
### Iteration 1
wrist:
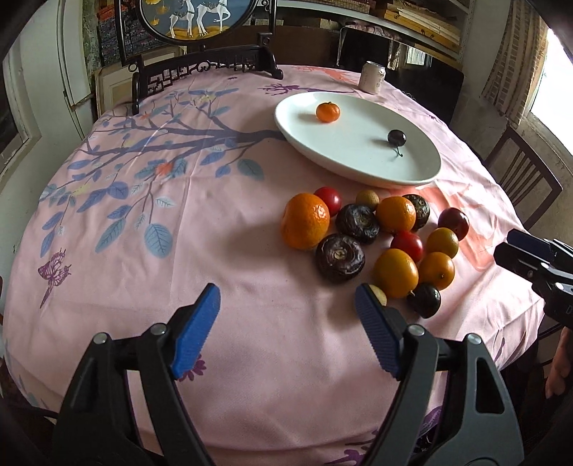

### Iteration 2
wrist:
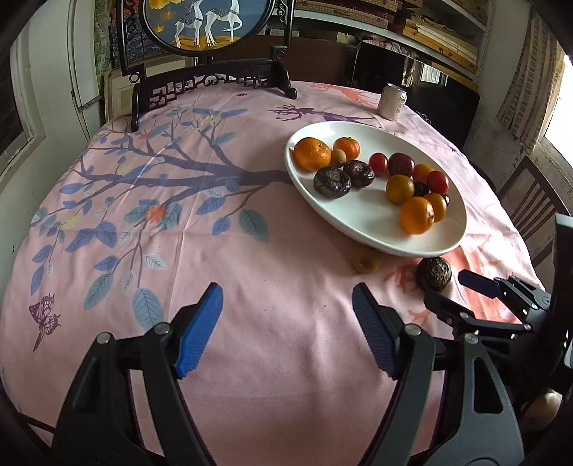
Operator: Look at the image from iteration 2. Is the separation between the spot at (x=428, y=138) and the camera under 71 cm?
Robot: yes
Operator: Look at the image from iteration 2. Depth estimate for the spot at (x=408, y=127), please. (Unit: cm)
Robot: Maybe 44.9 cm.
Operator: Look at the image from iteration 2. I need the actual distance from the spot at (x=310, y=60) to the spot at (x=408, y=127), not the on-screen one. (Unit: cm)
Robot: My estimate is 81.0 cm.
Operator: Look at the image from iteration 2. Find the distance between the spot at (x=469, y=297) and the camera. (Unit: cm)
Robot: Somewhere near 17.9 cm.
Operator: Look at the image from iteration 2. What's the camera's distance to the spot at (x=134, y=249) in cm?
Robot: It's roughly 18.1 cm from the lens.
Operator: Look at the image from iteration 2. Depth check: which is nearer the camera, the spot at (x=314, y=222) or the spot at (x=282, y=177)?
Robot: The spot at (x=314, y=222) is the nearer one.
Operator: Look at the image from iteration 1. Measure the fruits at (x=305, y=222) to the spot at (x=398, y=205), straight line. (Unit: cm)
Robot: approx 9.2 cm
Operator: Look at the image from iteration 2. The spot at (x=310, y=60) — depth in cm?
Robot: The depth is 91.8 cm.
